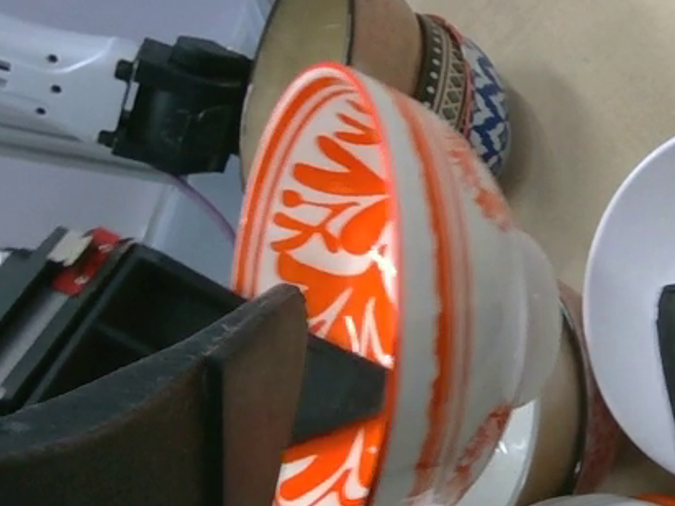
What's the distance to point column 166, row 18 from the camera position? Answer in cm.
approximately 79.4 cm
distance camera point column 525, row 310
Answer in cm.
approximately 13.6 cm
What distance separates point column 166, row 18 from point column 546, row 316? Answer in cm.
approximately 73.3 cm
Point column 282, row 380 or point column 328, row 351, farther from camera?
point column 328, row 351
Say whether point column 271, row 372 sits closer to the lens than point column 584, row 81 does.
yes
